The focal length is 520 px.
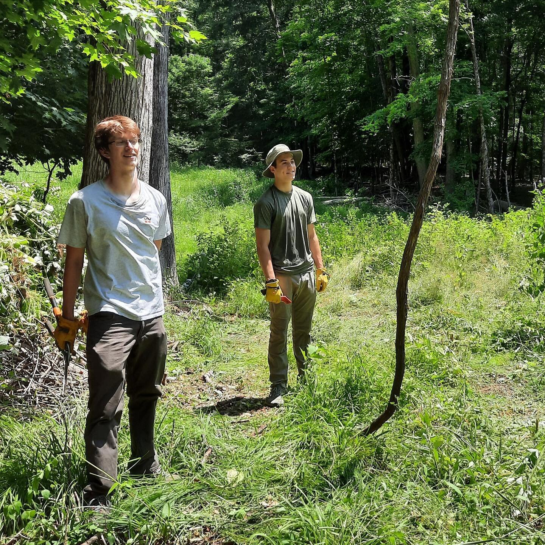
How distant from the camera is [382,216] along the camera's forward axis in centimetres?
1496

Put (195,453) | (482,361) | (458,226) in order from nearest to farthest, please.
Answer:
(195,453) → (482,361) → (458,226)

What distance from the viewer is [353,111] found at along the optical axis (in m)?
22.8

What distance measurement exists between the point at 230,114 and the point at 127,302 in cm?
3470

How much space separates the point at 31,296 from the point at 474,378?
12.8ft

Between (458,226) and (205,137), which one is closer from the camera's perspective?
(458,226)

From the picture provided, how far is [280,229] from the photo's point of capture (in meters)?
4.35

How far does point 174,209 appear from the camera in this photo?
48.4 ft

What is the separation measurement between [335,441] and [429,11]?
49.5 feet

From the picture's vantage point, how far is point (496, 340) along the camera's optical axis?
219 inches

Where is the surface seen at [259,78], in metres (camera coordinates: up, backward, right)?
(12.48, -33.44, -0.82)

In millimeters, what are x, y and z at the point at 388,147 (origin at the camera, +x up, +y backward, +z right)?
(5513, -22828, 5097)

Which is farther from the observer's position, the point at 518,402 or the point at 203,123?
the point at 203,123

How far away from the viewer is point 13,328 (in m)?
4.19

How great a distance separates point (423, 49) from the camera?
16.7m

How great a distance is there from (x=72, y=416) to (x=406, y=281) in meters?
2.44

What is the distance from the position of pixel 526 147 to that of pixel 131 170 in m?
32.0

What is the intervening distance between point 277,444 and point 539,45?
23687mm

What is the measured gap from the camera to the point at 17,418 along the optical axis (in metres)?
3.82

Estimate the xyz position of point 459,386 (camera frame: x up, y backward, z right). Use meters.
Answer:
(-0.94, -4.27, 1.53)

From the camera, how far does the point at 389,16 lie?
57.9 ft

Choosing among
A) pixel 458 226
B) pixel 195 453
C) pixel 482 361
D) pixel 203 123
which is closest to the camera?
pixel 195 453

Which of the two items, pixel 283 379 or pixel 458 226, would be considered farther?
pixel 458 226
